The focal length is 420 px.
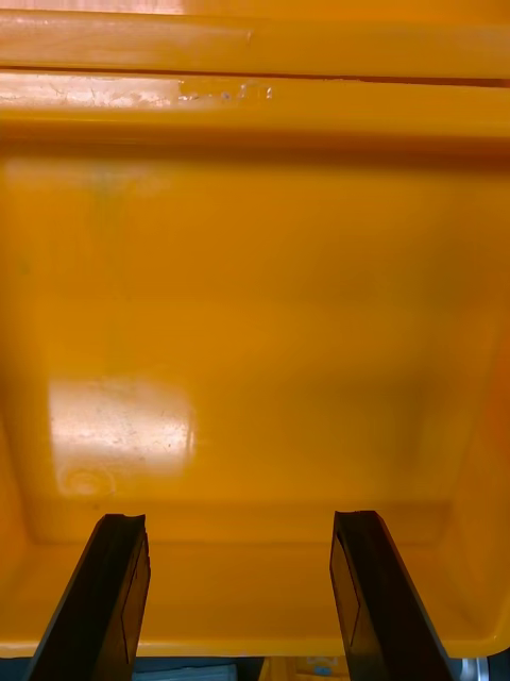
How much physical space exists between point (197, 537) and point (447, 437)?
0.187 metres

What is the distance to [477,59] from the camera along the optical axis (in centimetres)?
13.3

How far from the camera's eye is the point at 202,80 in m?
0.136

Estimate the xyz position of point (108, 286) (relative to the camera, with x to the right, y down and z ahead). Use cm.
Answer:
(-7.5, -2.4, 22.9)

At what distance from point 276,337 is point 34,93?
6.28 inches

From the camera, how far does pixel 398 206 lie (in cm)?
21.3

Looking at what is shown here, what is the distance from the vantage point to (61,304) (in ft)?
0.764

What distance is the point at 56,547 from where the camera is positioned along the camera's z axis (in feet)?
0.971

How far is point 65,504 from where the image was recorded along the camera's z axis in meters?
0.287

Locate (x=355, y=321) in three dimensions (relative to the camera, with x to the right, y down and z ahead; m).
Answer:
(0.063, -0.005, 0.237)

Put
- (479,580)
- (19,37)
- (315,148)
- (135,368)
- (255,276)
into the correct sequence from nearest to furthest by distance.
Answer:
(19,37)
(315,148)
(255,276)
(135,368)
(479,580)

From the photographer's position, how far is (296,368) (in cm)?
24.9

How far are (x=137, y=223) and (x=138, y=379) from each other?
3.61 inches

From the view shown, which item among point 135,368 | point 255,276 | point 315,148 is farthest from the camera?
point 135,368

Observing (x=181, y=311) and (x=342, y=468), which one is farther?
(x=342, y=468)

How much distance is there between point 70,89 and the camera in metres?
0.137

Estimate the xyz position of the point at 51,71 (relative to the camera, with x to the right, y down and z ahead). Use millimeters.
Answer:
(-63, -85, 135)

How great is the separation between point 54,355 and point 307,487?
18.4 centimetres

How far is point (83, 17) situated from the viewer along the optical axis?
0.129m

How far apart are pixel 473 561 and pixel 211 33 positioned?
12.99 inches

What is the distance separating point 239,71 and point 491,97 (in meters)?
0.084

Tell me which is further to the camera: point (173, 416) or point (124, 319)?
point (173, 416)

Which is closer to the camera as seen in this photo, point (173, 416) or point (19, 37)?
point (19, 37)
